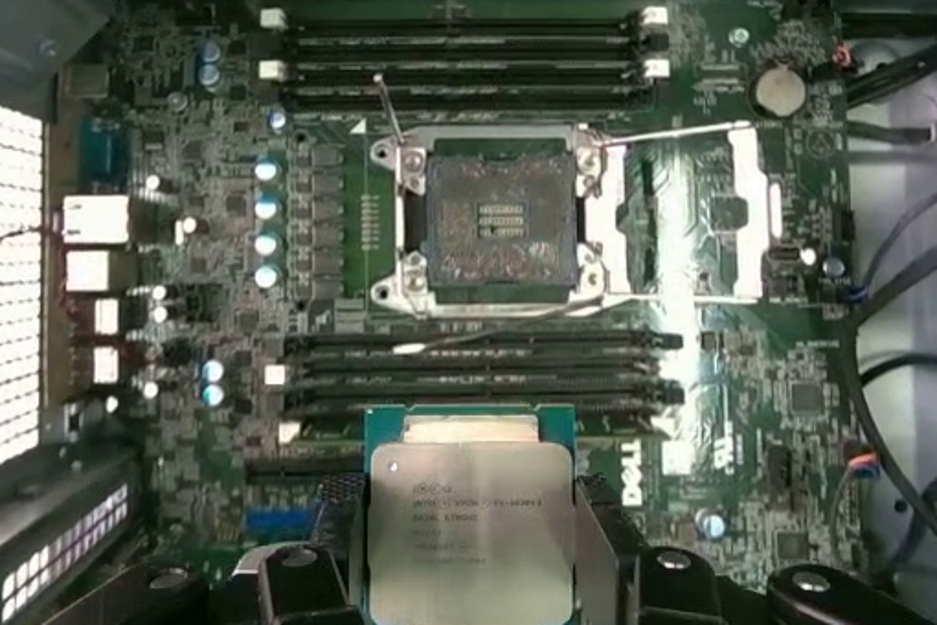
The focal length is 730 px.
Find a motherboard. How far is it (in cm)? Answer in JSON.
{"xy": [579, 203], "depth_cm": 28.9}
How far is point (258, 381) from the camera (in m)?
0.285
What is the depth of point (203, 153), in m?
0.290
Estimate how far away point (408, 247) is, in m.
0.288
